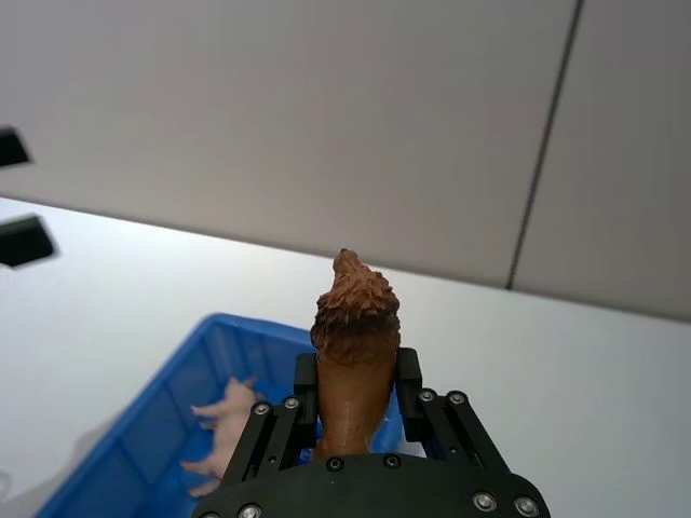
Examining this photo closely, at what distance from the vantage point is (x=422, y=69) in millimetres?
376

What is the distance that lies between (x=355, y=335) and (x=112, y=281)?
445 millimetres

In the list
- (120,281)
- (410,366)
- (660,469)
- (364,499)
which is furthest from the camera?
(120,281)

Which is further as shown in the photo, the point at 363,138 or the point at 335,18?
the point at 363,138

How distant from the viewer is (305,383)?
0.159m

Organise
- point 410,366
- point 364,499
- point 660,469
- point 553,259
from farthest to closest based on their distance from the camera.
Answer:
point 553,259 → point 660,469 → point 410,366 → point 364,499

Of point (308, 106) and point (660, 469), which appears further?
point (308, 106)

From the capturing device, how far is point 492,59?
13.88 inches

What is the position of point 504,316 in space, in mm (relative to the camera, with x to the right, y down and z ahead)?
(166, 59, 436)

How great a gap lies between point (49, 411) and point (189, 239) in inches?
10.14

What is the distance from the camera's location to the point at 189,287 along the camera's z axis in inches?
19.29

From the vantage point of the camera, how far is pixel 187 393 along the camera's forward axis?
1.069 feet

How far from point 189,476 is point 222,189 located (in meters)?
0.335

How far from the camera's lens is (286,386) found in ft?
1.187

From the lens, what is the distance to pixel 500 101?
0.370 meters

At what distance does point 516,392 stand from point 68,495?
33.0 cm

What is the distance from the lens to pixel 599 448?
0.323 meters

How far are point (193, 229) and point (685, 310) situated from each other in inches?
22.88

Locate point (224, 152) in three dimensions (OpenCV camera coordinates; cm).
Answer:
(-14.1, -12.6, 49.9)

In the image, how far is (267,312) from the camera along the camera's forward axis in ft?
1.491

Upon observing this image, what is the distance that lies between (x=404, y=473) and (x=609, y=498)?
10.81 inches

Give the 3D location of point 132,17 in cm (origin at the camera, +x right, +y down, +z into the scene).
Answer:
(-21.9, -25.1, 43.6)

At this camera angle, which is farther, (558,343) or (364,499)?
(558,343)
